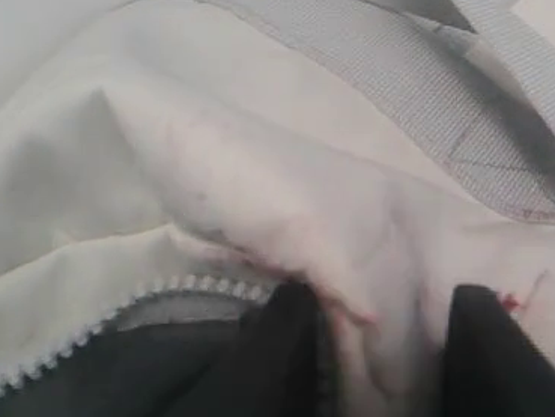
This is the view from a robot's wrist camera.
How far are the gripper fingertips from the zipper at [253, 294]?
0.022 m
